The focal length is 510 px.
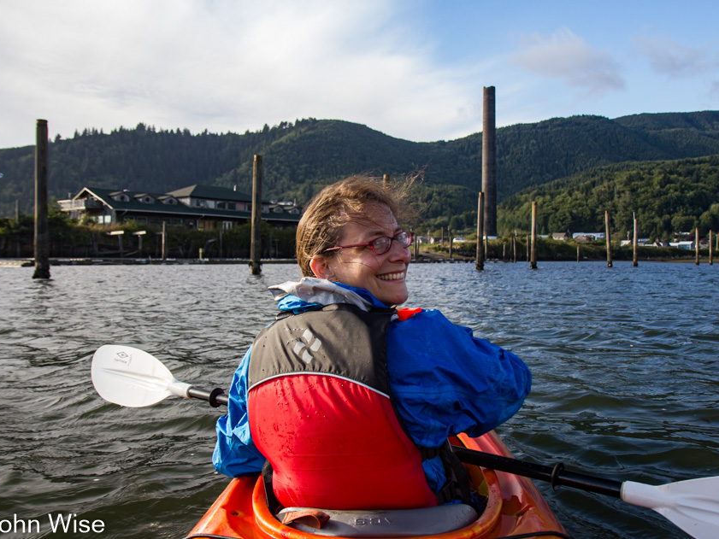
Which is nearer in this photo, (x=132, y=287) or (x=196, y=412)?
(x=196, y=412)

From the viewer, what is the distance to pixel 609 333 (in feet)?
27.8

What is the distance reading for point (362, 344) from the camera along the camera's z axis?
1521 millimetres

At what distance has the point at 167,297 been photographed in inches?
561

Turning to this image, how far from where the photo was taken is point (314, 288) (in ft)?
5.77

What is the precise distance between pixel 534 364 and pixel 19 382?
575cm

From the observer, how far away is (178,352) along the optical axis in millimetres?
6840

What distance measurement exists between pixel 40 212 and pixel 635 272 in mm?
38975

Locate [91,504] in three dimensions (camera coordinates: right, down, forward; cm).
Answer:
(-151, 133, 290)

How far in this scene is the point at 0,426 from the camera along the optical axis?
4.07 meters

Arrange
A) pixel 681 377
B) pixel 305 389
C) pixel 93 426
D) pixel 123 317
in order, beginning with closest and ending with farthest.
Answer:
pixel 305 389, pixel 93 426, pixel 681 377, pixel 123 317

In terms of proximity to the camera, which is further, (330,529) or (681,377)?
(681,377)

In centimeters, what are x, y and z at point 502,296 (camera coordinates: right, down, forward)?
(443, 85, 1579)

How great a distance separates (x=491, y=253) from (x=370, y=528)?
79.3m

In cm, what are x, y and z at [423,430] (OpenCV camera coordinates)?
(20, 50, 159)

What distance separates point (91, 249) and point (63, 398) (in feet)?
149

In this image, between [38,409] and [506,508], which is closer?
[506,508]

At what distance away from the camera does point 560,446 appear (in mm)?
3795

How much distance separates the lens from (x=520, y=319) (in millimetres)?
10326

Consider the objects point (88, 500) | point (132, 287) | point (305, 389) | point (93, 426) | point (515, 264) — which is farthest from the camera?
point (515, 264)

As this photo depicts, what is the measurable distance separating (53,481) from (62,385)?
93.0 inches

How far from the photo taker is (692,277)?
1210 inches

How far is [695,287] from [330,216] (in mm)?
23216
